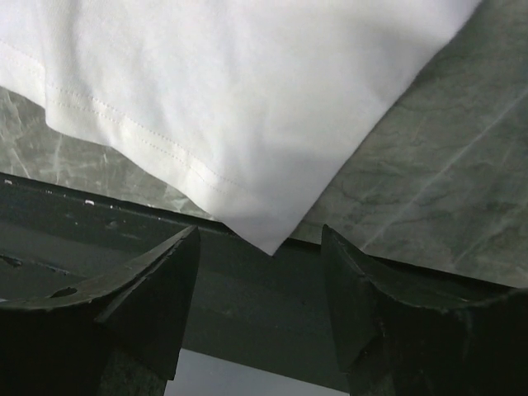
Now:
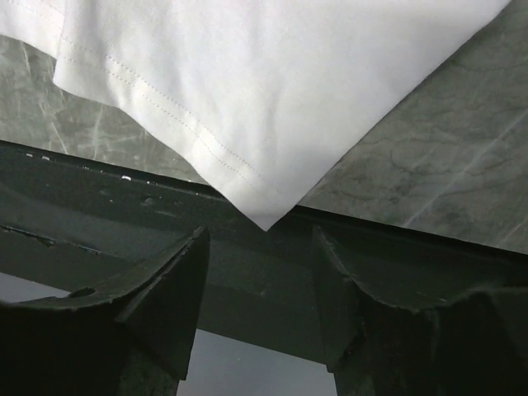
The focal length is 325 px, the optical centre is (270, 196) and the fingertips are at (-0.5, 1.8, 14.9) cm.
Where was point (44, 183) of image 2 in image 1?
[8, 205]
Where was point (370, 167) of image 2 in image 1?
[323, 197]
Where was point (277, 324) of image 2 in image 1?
[245, 341]
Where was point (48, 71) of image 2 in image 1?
[4, 99]
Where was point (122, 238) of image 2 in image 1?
[89, 259]
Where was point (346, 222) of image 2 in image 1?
[303, 248]
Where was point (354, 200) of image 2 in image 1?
[310, 227]
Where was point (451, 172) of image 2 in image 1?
[400, 203]
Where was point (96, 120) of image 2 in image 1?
[56, 147]
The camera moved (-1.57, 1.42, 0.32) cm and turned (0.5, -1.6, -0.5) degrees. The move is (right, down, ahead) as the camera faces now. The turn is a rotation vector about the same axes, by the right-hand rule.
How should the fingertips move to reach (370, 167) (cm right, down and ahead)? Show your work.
In image 1: (323, 197)
Lens distortion: small
Without the rotation = (323, 197) rotated by (-0.5, 1.6, 0.5) degrees = (332, 200)
Shift in x = 332 - 370 = -38 px
Pixels from centre = 332 - 270 = 62 px
Depth = (focal length * move right - pixels from centre * move ahead) / shift = (325 * (-1.57) - 62 * 0.32) / (-38) = (-510.25 - 19.84) / (-38) = -530.09 / (-38) = 13.9 cm
Right of the camera = (x - centre x) * depth / focal length = (370 - 270) * 13.9 / 325 = 4.3 cm
Down from the camera = (y - centre y) * depth / focal length = (167 - 196) * 13.9 / 325 = -1.2 cm
From the fingertips = (right, down, depth) - fingertips = (4.3, -1.2, 13.9) - (-0.5, 1.8, 14.9) = (4.8, -3.0, -1.0) cm
Between the fingers? no
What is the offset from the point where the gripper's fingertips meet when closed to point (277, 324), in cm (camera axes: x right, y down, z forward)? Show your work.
In image 1: (245, 341)
Lens distortion: small
Without the rotation = (245, 341) rotated by (-0.5, 1.6, 0.5) degrees = (253, 344)
Shift in x = 253 - 277 = -24 px
Pixels from centre = 253 - 270 = -17 px
Depth = (focal length * move right - pixels from centre * move ahead) / shift = (325 * (-1.57) - (-17) * 0.32) / (-24) = (-510.25 - (-5.44)) / (-24) = -504.81 / (-24) = 21.0 cm
Right of the camera = (x - centre x) * depth / focal length = (277 - 270) * 21.0 / 325 = 0.5 cm
Down from the camera = (y - centre y) * depth / focal length = (324 - 196) * 21.0 / 325 = 8.3 cm
From the fingertips = (right, down, depth) - fingertips = (0.5, 8.3, 21.0) - (-0.5, 1.8, 14.9) = (1.0, 6.5, 6.1) cm
Between the fingers? no
